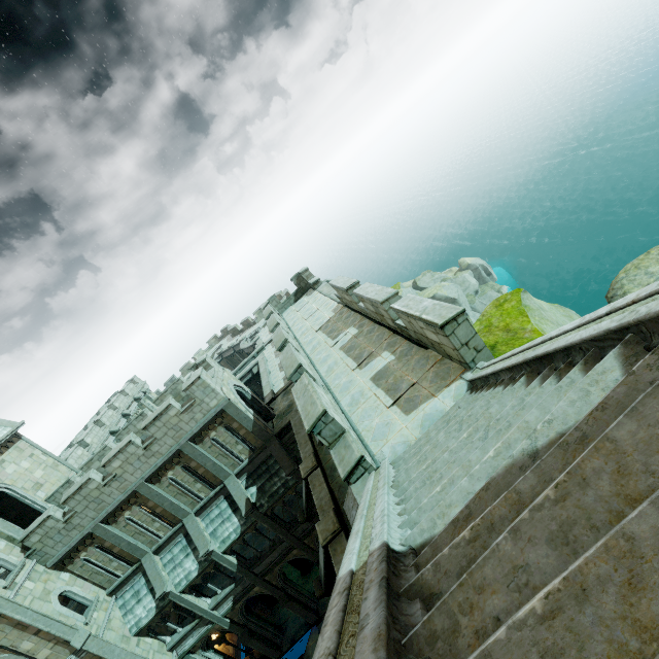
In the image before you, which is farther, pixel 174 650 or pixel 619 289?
pixel 174 650

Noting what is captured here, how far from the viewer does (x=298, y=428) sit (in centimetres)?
1814

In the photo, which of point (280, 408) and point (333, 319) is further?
point (280, 408)

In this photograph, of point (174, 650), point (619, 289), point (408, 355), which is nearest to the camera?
point (408, 355)

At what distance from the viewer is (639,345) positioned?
2.21 m

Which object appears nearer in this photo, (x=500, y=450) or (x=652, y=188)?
(x=500, y=450)

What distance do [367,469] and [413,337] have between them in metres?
3.78

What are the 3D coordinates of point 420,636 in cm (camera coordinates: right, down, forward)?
(40, 136, 146)

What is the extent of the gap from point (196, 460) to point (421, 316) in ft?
54.3

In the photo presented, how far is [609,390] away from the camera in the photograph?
2139mm

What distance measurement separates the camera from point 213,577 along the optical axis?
74.1 feet

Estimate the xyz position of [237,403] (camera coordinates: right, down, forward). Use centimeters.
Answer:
(-520, 416, 1861)

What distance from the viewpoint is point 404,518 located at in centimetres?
318

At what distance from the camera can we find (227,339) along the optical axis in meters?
56.6

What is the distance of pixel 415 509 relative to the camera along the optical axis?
3.24m

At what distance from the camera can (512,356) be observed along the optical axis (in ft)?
16.6

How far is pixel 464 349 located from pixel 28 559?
79.7 feet

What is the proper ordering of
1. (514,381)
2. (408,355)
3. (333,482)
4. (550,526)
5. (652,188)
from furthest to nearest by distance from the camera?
(652,188) > (333,482) > (408,355) > (514,381) > (550,526)

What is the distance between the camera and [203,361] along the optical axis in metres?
20.0

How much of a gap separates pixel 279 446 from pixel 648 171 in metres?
73.6

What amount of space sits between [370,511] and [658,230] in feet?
191

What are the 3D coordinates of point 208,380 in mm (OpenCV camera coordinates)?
(-6569, 2767, 17891)

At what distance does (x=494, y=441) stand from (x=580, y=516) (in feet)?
5.34
